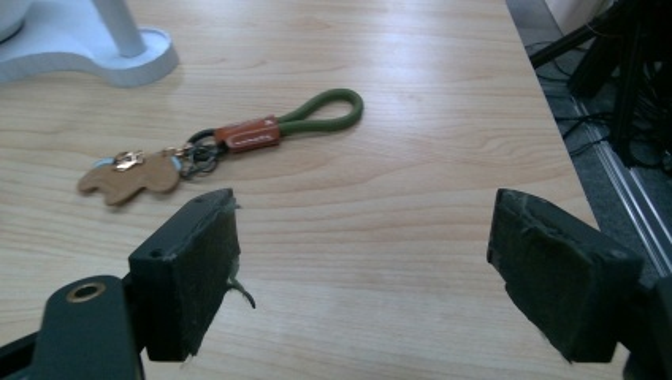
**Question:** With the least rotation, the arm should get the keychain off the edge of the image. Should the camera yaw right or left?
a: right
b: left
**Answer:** a

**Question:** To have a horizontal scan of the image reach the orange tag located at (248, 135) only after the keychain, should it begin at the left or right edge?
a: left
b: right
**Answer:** a

